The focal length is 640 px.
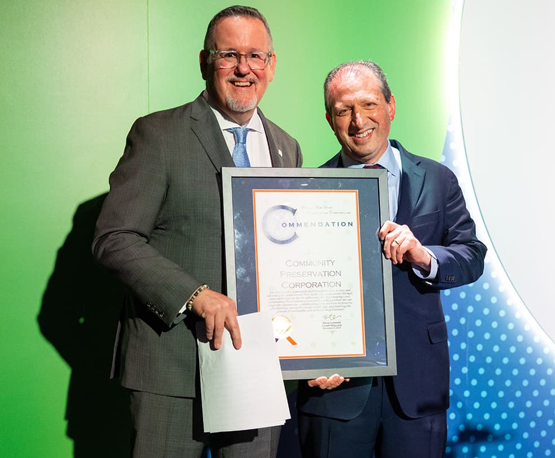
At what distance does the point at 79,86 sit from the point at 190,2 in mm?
586

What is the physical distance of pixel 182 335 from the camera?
1.95 meters

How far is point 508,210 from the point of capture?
3.13 meters

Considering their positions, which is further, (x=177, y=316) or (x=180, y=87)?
(x=180, y=87)

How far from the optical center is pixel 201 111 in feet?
6.81

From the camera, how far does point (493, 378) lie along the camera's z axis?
10.4ft

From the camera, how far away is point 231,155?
2.04 m

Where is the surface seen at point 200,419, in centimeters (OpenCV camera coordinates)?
(-24, 59, 200)

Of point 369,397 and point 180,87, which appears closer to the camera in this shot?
point 369,397

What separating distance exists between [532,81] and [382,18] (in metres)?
0.81

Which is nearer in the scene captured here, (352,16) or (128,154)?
(128,154)

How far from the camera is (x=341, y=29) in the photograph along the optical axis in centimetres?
291

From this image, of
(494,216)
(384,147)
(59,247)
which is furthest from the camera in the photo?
(494,216)

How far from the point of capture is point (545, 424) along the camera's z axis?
3.24 metres

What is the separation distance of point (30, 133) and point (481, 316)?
2.23 meters

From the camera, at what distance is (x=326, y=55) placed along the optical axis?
289 centimetres

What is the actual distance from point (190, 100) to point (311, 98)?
0.54 metres

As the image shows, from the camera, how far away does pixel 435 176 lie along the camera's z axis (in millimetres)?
2199

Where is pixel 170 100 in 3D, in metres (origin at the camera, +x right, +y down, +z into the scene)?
(-0.45, -0.55, 2.73)

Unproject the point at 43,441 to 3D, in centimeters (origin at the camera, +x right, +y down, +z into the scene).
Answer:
(-97, 89, 268)

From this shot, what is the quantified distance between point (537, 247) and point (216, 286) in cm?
190

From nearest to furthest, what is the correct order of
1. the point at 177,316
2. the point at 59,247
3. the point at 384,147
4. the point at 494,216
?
the point at 177,316
the point at 384,147
the point at 59,247
the point at 494,216

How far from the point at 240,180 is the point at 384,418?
90 cm
